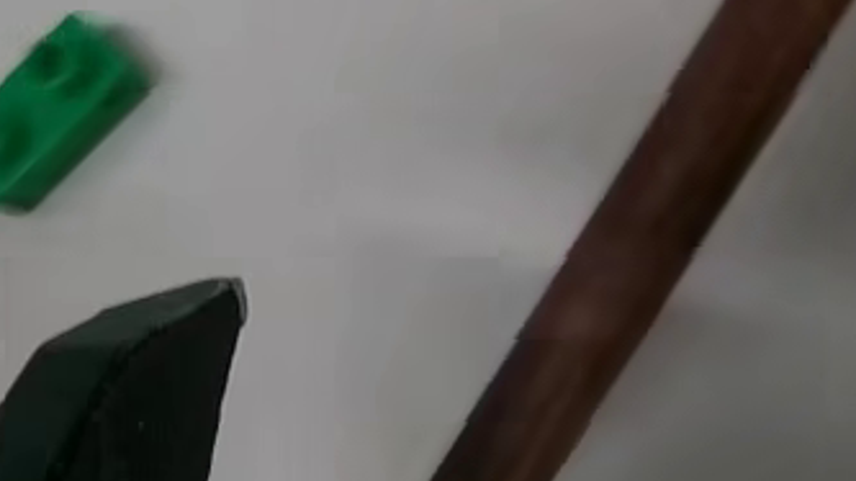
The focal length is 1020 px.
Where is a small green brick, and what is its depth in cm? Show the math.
Location: (73, 88)
Edge pixels: (7, 74), (85, 152)
Size in the image = sqrt((85 - 7)^2 + (152 - 74)^2) = 110 px
Real size ≈ 1.8 cm
Distance = focal length * real size / size in the image = 1020 * 1.8 / 110 = 16.7 cm
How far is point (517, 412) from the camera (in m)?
0.11
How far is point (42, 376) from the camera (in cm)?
7.2
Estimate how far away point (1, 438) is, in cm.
6.6
